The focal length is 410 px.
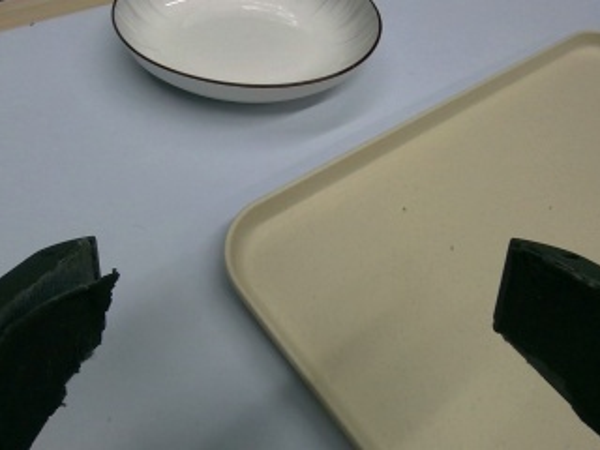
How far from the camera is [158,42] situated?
11.17 inches

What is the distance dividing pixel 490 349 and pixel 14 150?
270mm

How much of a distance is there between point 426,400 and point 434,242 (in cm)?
8.0

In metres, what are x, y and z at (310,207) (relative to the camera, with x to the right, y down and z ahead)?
(0.005, -0.010, 0.219)

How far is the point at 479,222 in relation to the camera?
229 mm

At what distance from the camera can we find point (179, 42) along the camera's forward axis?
11.43 inches

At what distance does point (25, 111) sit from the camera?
0.242m

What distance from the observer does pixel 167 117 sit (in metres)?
0.253

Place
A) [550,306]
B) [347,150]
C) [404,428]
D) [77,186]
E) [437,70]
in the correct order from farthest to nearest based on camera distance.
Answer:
[437,70] > [347,150] > [77,186] > [404,428] > [550,306]

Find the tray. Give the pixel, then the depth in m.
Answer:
[240,246], 0.198 m

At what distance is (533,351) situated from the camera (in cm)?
8.7

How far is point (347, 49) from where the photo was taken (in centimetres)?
29.6

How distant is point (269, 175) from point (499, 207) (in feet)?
0.428

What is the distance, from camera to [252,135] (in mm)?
253

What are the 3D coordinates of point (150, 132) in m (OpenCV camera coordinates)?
(-0.092, -0.057, 0.244)

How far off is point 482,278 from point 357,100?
147 mm

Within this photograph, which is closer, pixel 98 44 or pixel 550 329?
pixel 550 329

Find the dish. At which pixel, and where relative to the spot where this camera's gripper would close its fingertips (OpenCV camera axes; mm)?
(246,42), offset (-40, -145, 189)

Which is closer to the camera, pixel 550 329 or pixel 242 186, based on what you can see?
pixel 550 329
